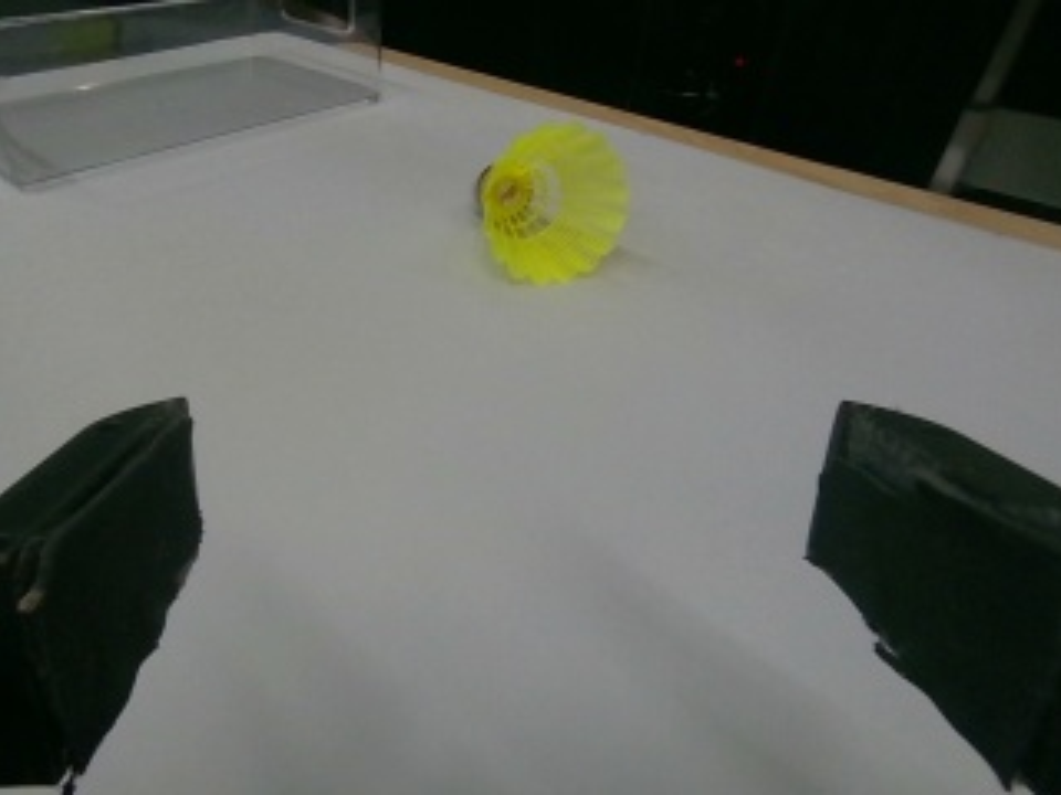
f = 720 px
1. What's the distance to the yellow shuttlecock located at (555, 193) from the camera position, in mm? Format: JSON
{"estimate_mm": 305}
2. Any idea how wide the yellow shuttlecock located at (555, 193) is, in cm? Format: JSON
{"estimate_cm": 6.0}
